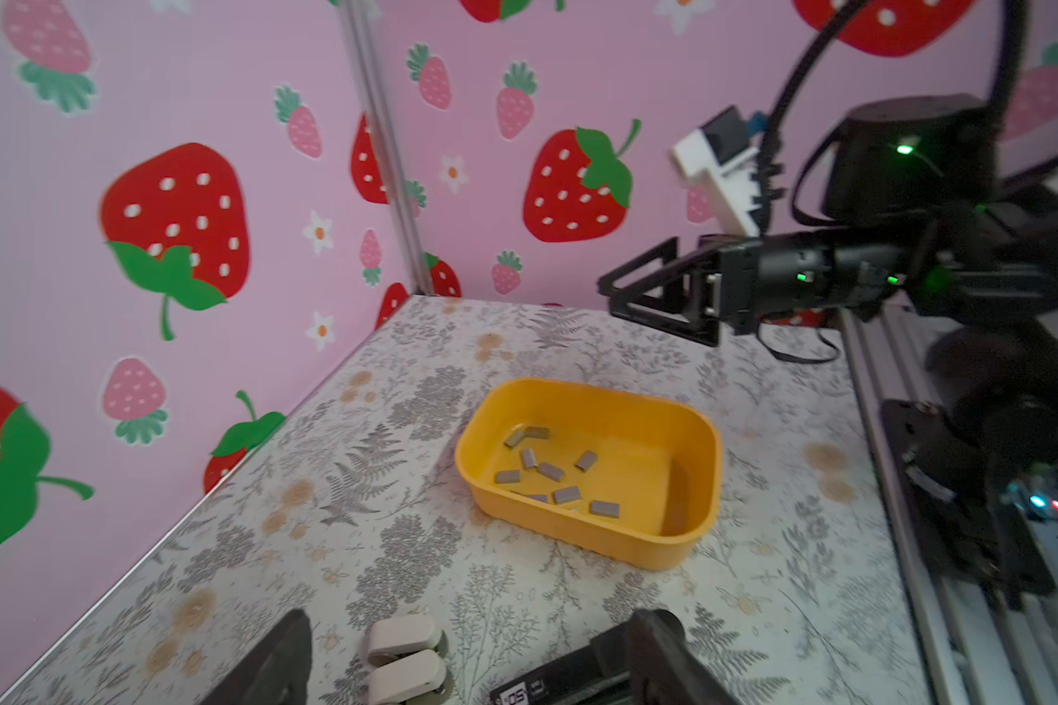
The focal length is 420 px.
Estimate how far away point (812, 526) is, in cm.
38.4
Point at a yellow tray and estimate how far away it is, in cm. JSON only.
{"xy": [652, 441], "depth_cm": 47.3}
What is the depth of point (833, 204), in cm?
29.0
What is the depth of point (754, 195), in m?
0.30
